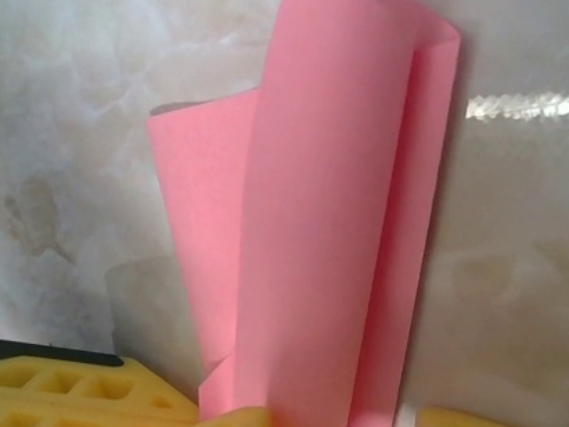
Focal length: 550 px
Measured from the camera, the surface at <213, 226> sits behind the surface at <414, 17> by 4.1 centimeters.
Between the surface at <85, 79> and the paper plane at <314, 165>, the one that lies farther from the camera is the surface at <85, 79>.
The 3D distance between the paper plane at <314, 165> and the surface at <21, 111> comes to 11.8 centimeters.
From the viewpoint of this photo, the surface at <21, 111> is 16.8 centimeters away.
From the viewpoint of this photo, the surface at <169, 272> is 13.2 centimeters away.
